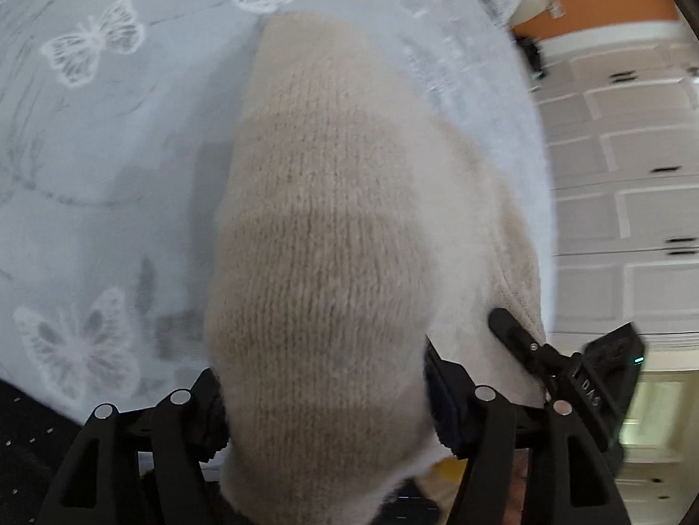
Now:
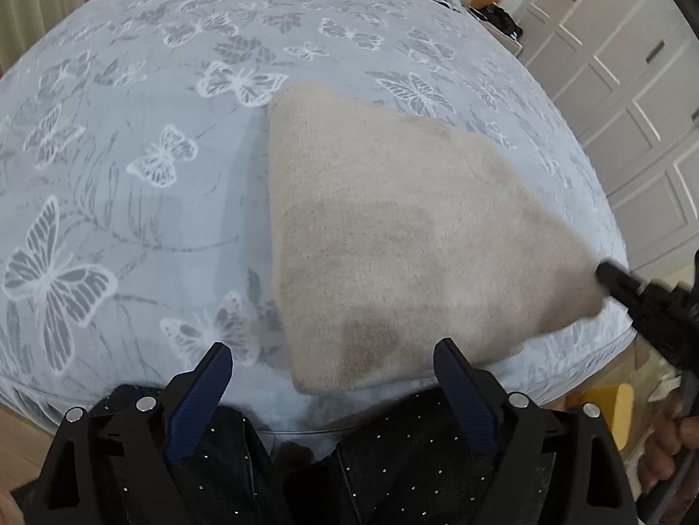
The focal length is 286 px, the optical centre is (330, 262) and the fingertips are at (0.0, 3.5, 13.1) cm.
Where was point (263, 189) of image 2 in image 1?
[205, 132]
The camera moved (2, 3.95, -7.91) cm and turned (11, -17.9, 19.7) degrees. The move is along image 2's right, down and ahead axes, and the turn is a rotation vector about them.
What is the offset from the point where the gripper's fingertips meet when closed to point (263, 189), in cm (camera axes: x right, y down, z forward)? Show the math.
Same point in image 1: (205, 132)
Lens distortion: too large to triangulate
Depth ~ 24.1 cm
Right of the camera ~ -6.0 cm
Down from the camera ~ -6.4 cm
From the fingertips = (right, down, depth) - fingertips = (-6.0, -6.4, 24.1) - (0.0, 3.5, 13.1) = (-6.0, -9.9, 11.0) cm
Between the fingers? no
